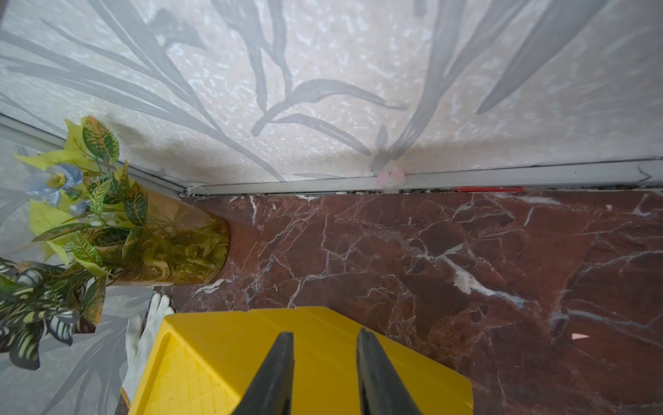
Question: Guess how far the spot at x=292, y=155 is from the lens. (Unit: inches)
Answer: Approx. 14.9 inches.

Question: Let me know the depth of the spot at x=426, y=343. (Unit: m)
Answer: Approx. 0.269 metres.

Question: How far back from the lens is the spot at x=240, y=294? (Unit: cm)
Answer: Approx. 43.4 centimetres.

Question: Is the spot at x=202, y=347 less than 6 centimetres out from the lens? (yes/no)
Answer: No.

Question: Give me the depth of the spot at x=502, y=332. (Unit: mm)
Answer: Approx. 238 millimetres.

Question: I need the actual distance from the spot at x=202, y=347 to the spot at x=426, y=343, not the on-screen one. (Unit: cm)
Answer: Approx. 24.1 centimetres.

